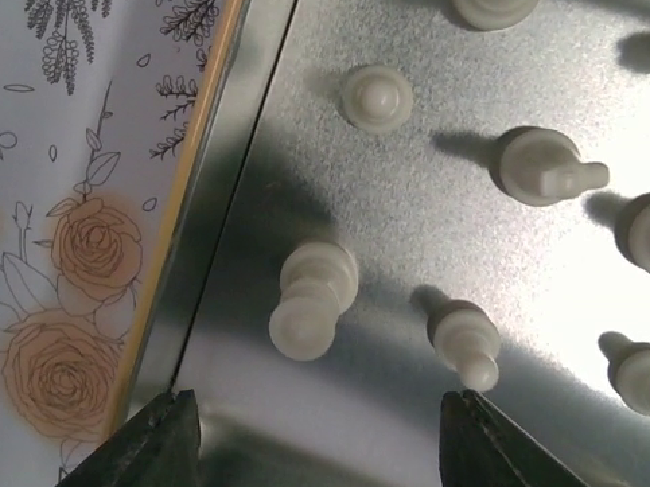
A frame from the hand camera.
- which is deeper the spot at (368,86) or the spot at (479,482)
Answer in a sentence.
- The spot at (368,86) is further.
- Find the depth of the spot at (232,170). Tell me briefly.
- Close to 14.6 centimetres.
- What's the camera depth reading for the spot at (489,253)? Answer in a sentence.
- It's roughly 14.6 centimetres from the lens.
